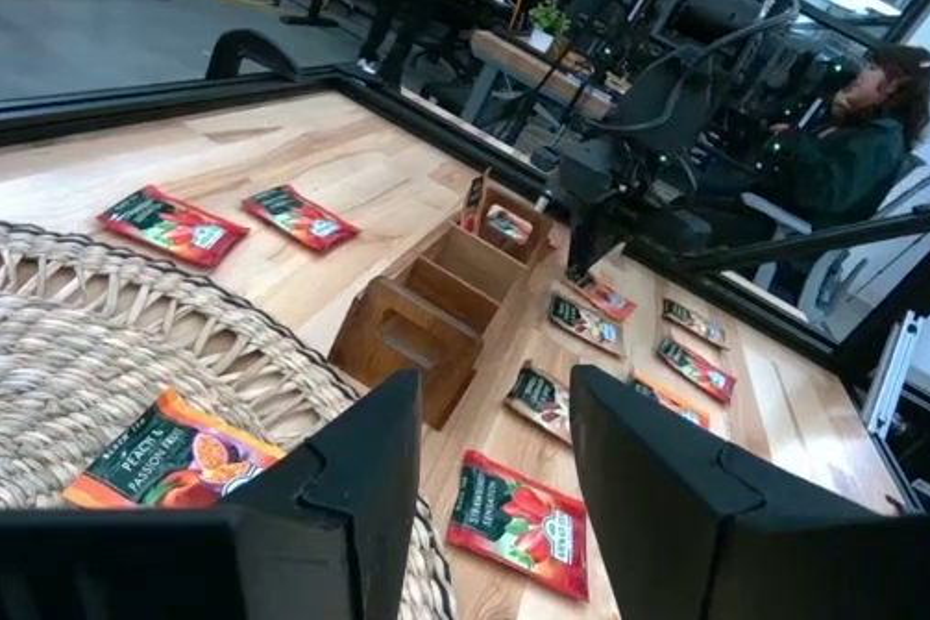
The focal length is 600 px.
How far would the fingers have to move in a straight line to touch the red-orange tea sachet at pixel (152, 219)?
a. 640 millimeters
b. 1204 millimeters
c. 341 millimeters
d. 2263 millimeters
c.
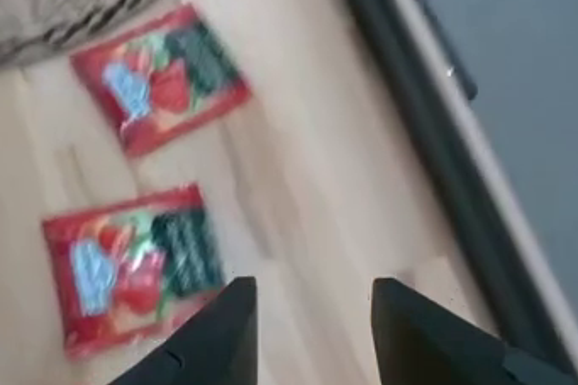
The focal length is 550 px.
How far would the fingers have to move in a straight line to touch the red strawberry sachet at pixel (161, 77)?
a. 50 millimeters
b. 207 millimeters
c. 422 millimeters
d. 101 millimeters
b.
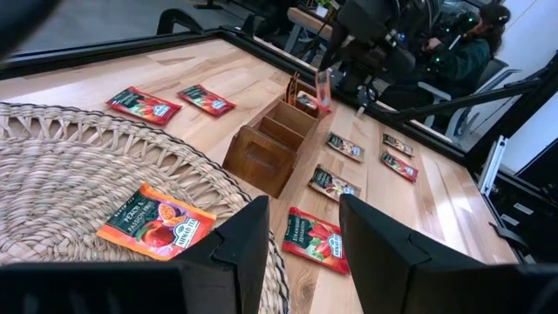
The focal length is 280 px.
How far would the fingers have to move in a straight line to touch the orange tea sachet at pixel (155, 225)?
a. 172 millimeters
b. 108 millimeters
a.
